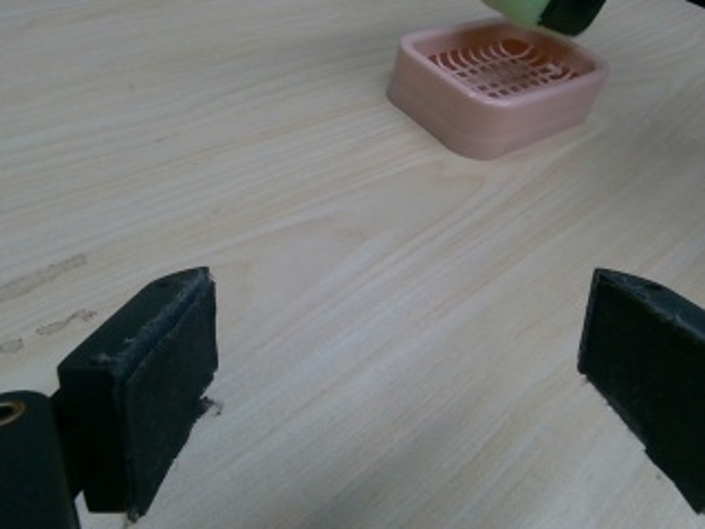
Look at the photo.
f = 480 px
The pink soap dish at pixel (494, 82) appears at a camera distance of 0.28 m.
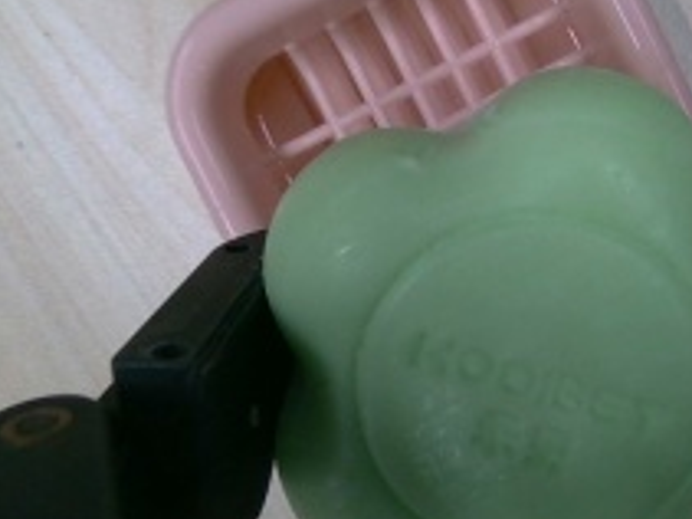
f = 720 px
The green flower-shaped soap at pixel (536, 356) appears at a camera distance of 0.06 m.
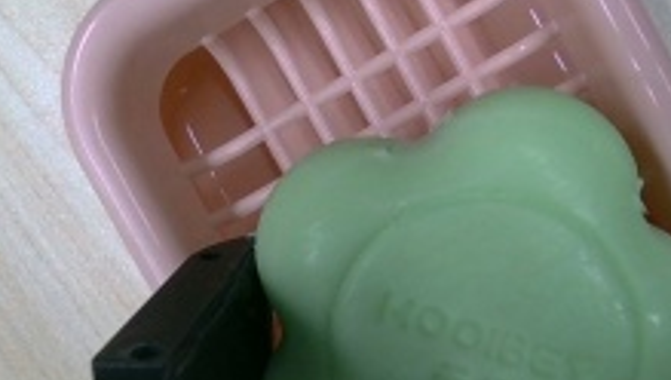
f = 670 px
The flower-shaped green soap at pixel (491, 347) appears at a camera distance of 0.07 m.
